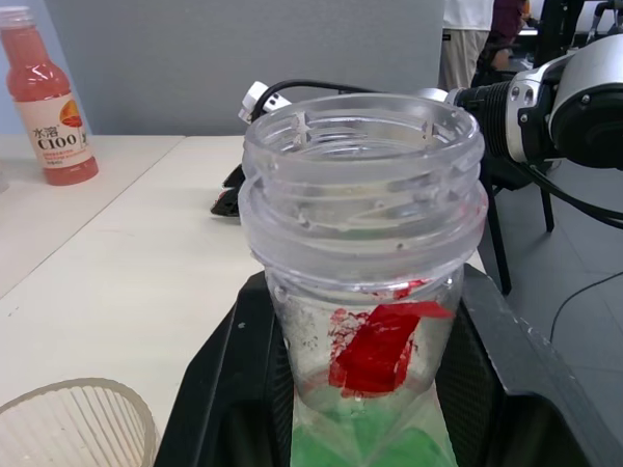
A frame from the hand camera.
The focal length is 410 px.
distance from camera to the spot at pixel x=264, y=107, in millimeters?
about 353 mm
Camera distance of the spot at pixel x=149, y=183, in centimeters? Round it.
about 51 cm
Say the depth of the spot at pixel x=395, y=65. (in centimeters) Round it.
about 61 cm
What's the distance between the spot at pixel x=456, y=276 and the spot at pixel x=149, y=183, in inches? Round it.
about 20 in
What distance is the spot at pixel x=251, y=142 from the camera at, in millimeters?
about 63 mm
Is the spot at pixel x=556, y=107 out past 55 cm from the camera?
no
